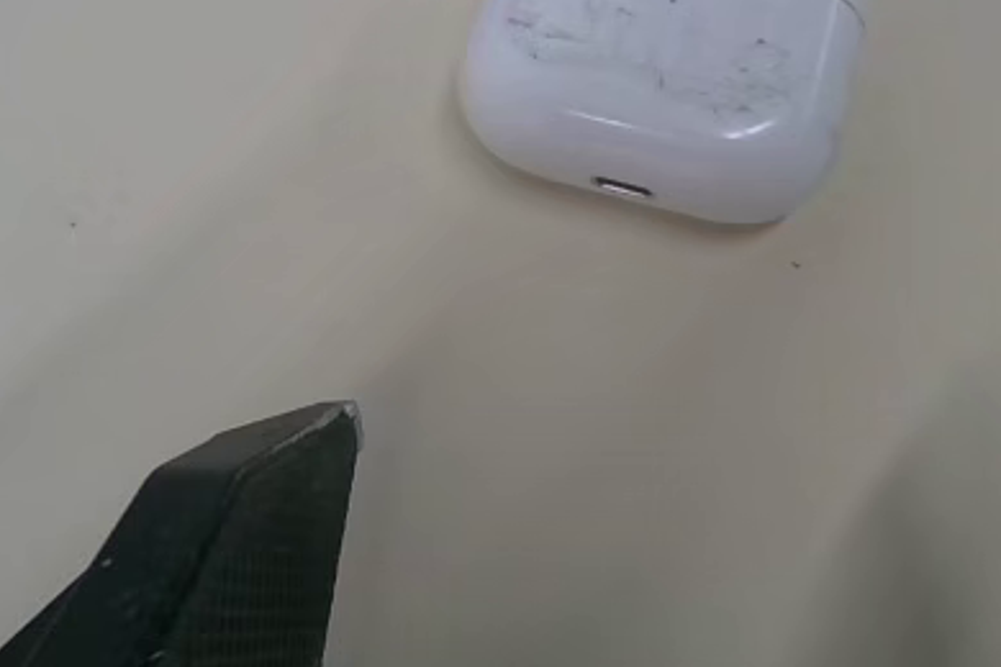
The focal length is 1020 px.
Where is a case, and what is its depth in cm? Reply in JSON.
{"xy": [663, 52], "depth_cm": 12.7}
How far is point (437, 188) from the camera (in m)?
0.143
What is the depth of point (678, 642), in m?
0.122
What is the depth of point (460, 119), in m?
0.147
